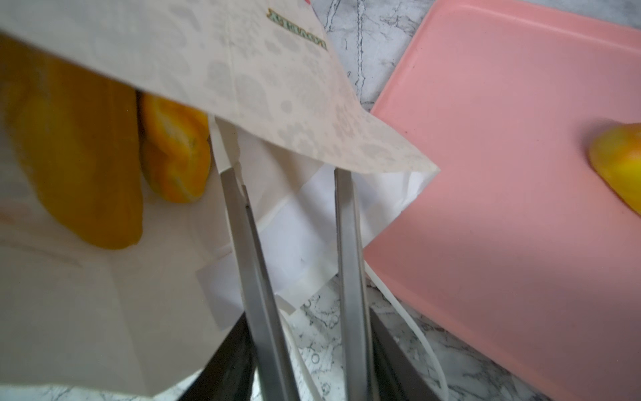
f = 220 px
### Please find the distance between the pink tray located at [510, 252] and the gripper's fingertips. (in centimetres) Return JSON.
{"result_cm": 14.8}

